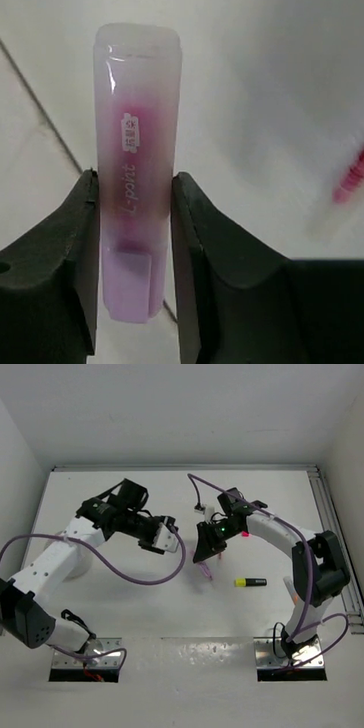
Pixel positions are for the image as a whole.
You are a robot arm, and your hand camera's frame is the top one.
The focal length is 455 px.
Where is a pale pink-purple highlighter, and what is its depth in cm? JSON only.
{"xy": [136, 179], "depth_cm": 13.5}
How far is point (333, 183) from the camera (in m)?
0.23
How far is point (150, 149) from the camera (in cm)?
13.0
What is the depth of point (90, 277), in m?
0.10
